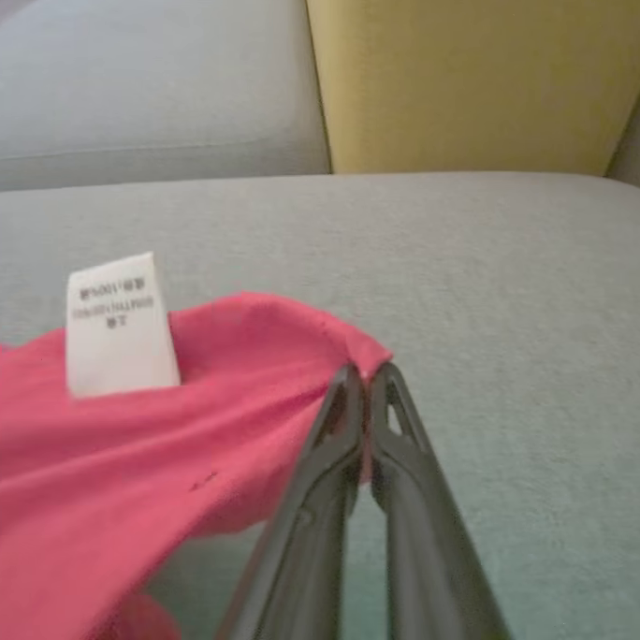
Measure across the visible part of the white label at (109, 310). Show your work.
Physical size ~ 3.1 cm
Edges: (100, 266), (126, 392)
Size in pixels = sqrt((126 - 100)**2 + (392 - 266)**2) = 129 px
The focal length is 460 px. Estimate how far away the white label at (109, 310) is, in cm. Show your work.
Depth = focal length * physical size / size in pixels = 460 * 3.1 / 129 = 11.1 cm
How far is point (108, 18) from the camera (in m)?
0.686
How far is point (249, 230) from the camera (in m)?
0.304
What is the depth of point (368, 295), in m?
0.261
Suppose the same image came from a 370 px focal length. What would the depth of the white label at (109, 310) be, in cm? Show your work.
Depth = focal length * physical size / size in pixels = 370 * 3.1 / 129 = 8.9 cm
